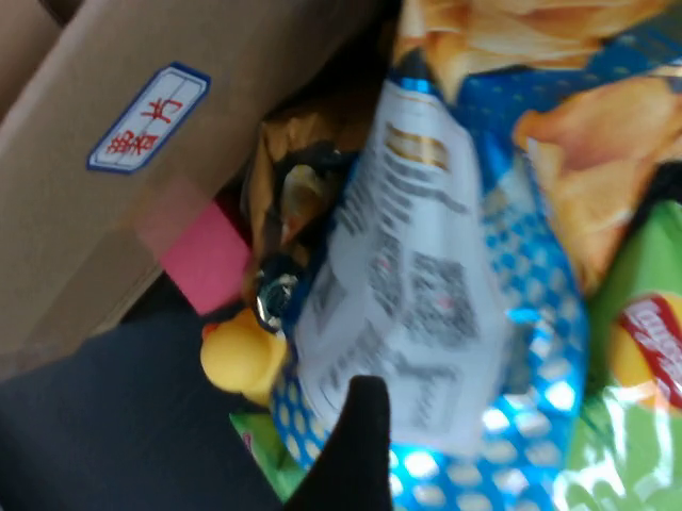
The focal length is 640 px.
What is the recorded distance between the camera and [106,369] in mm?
332

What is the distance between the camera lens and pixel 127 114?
17.3 cm

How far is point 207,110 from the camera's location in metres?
0.200

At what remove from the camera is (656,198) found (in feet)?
0.578

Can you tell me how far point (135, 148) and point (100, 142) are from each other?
0.050ft

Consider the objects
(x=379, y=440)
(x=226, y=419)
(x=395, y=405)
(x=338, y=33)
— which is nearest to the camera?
(x=379, y=440)

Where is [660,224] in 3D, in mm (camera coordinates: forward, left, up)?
(175, -87, 11)

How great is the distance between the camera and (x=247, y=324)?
0.871ft

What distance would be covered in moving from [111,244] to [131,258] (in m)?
0.026

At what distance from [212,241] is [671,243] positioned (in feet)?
0.544

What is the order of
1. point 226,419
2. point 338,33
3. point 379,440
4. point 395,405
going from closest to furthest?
point 379,440 → point 395,405 → point 338,33 → point 226,419

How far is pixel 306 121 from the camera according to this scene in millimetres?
230

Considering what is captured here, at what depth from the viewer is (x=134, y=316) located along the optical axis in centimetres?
32.2

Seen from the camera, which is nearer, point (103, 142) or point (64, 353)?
point (103, 142)

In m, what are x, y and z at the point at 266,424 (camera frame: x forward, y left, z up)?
(0.265, 0.029, -0.066)

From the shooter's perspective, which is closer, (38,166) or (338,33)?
(38,166)

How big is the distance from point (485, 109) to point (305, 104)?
0.085 metres

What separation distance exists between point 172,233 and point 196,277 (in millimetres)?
22

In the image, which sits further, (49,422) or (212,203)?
(49,422)

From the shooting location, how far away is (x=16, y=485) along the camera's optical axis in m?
0.366

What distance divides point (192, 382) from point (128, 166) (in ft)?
0.487

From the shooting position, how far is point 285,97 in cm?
23.4

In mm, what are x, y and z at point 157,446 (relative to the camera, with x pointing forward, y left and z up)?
(326, 90, -92)
